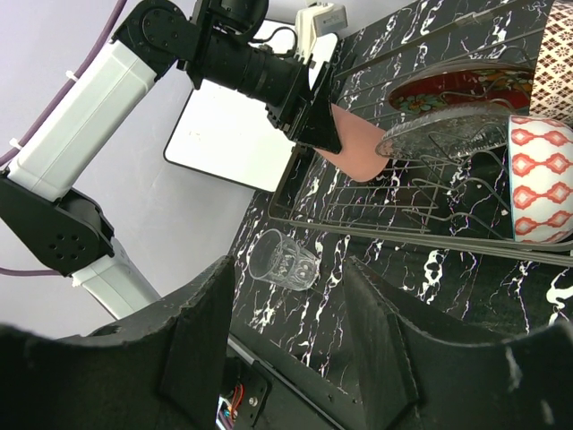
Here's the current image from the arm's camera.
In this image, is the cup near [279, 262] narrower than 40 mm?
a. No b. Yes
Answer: a
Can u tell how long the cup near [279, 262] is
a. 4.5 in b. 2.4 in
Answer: a
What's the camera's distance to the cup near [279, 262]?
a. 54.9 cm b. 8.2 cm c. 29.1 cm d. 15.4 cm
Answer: a
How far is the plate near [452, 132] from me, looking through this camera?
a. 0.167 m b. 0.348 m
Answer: b
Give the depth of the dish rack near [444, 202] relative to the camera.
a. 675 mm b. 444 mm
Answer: b
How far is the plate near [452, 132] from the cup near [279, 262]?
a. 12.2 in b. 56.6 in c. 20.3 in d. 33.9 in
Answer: a
